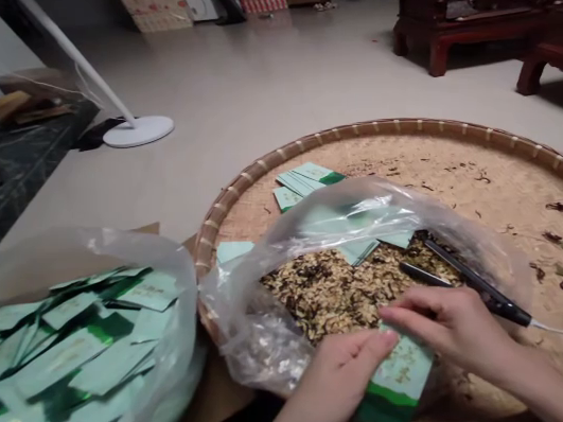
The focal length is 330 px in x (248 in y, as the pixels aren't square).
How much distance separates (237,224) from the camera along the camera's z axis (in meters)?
0.698

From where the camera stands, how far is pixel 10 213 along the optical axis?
1648mm

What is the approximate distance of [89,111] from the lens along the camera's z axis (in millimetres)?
2263

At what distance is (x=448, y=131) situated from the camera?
66.8cm

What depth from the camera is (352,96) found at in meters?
1.749

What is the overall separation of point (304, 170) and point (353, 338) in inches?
19.50

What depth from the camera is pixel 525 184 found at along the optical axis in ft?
1.830

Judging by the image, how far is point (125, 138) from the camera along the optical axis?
193.8 centimetres

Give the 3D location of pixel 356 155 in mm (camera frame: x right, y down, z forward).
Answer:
(175, -167, 744)

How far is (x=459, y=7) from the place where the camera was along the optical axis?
1447 mm

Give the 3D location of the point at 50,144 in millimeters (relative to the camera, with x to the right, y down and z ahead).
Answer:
(-1179, -479, 1940)

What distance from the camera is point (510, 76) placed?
5.291 feet

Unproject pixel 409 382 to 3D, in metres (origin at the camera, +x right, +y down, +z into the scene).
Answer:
(0.113, 0.190, 0.317)

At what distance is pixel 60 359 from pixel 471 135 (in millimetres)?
813
